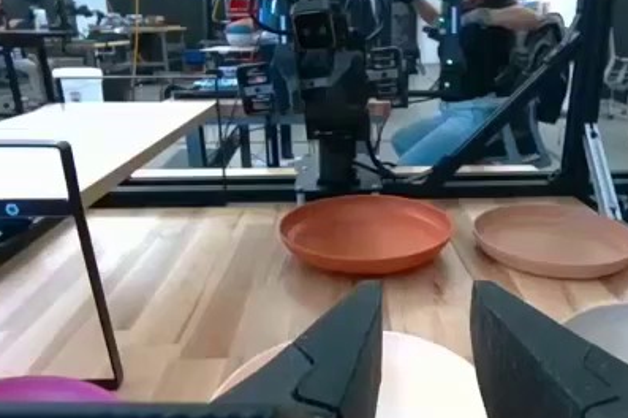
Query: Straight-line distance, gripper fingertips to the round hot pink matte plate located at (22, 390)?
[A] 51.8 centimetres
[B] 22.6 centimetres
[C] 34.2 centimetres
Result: [C]
